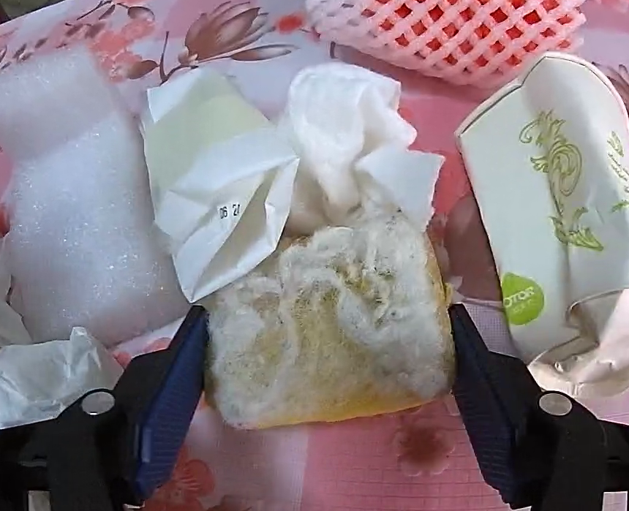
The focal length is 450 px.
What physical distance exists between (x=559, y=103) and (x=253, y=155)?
0.09m

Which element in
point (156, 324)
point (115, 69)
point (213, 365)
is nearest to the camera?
point (213, 365)

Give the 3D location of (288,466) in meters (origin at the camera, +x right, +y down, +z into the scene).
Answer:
(-0.008, 0.060, 0.118)

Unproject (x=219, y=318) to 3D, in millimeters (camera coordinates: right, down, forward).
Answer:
(-24, 16, 110)

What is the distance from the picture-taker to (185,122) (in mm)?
124

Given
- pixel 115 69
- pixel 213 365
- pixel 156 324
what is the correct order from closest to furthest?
pixel 213 365
pixel 156 324
pixel 115 69

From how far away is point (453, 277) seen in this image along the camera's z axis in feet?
0.44

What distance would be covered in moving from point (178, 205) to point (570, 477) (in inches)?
3.77

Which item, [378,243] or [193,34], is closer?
[378,243]

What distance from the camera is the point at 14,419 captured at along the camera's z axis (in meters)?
0.08

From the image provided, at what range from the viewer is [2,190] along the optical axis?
0.631 feet

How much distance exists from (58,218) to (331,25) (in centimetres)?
11.8

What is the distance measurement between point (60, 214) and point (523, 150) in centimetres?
14.4

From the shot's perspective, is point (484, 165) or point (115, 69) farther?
point (115, 69)

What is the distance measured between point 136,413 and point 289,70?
16.0 cm

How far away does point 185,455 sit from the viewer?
124 millimetres

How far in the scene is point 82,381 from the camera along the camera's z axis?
3.84 inches

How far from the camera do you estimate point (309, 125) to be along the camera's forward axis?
0.11m

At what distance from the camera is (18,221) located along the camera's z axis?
0.14 m

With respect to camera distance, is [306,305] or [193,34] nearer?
[306,305]

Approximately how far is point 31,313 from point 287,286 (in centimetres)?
8.5

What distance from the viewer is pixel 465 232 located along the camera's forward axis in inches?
5.52

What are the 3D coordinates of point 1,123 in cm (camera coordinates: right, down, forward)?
(-11.3, -4.3, 12.8)
